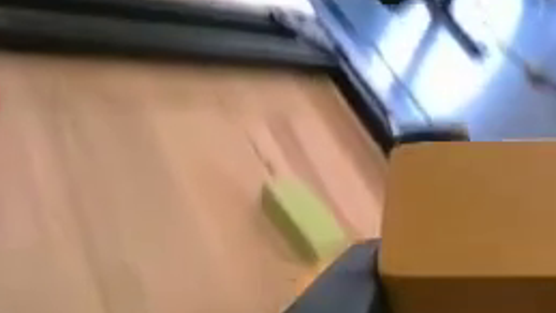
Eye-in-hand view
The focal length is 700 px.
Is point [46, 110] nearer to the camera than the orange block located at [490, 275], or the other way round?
the orange block located at [490, 275]
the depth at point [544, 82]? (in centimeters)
343.4 centimeters
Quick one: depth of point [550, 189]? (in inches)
3.7 inches
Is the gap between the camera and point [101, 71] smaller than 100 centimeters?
yes
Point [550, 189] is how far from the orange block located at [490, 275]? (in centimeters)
1.8 centimeters
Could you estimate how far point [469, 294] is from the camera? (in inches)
3.5 inches
